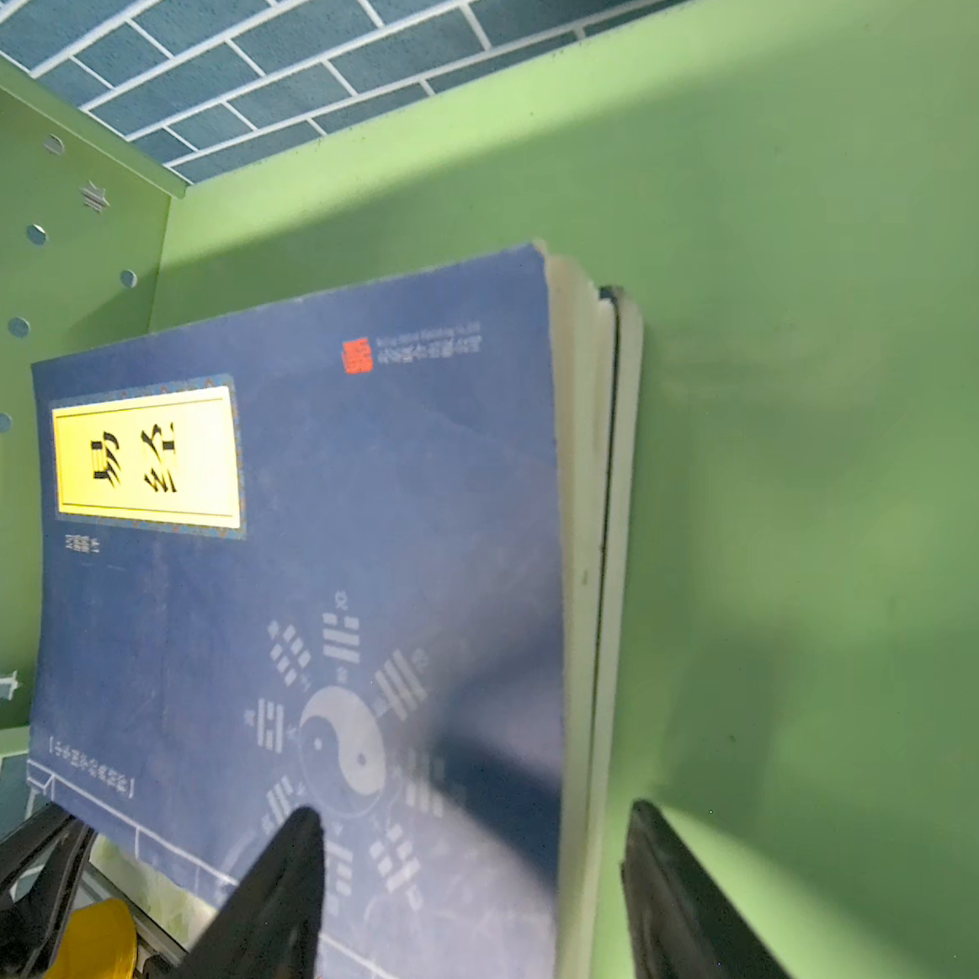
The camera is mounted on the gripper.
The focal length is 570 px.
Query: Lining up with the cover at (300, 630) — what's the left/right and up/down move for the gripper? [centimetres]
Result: Left: 3.1 cm; up: 1.6 cm
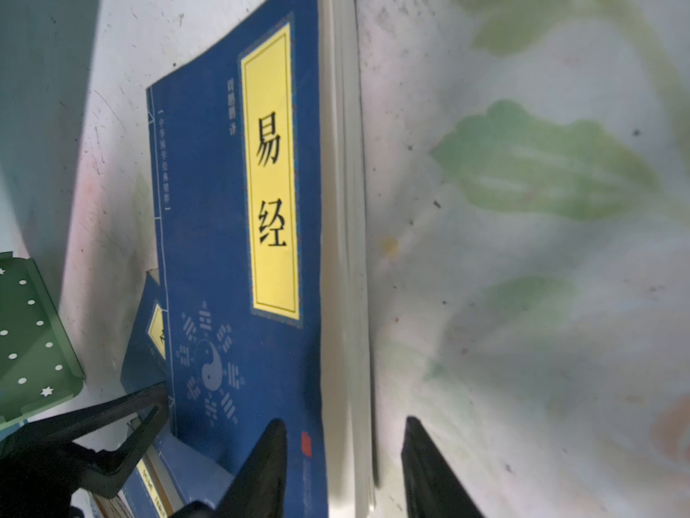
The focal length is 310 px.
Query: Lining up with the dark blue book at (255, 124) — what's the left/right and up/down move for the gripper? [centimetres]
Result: Left: 2.9 cm; up: 7.9 cm
